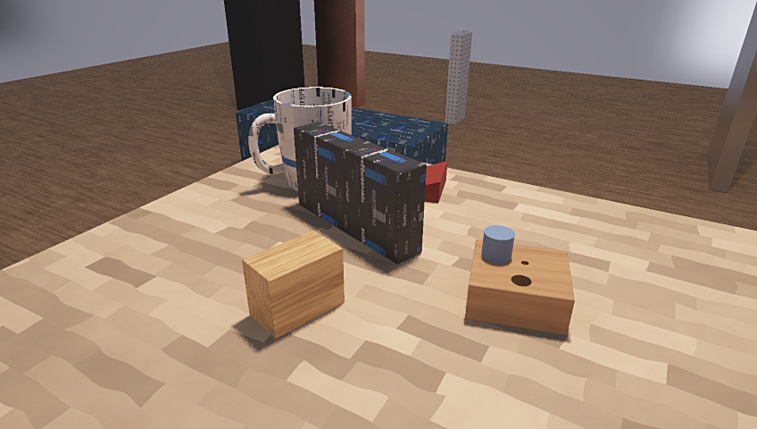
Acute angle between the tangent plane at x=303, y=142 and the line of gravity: 0°
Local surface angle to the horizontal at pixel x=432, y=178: 20°
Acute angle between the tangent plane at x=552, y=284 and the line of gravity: 90°
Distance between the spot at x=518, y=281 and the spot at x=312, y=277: 15.5 centimeters
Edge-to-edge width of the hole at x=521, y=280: 1.5 centimeters
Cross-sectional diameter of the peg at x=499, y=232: 2.4 centimeters
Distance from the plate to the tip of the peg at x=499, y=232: 2.1 centimeters
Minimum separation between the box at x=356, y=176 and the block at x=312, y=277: 6.9 centimeters
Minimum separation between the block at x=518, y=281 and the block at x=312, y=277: 9.4 centimeters
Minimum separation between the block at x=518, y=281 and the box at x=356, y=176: 5.0 centimeters
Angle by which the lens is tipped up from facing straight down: 63°
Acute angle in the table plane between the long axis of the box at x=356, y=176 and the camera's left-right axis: 49°
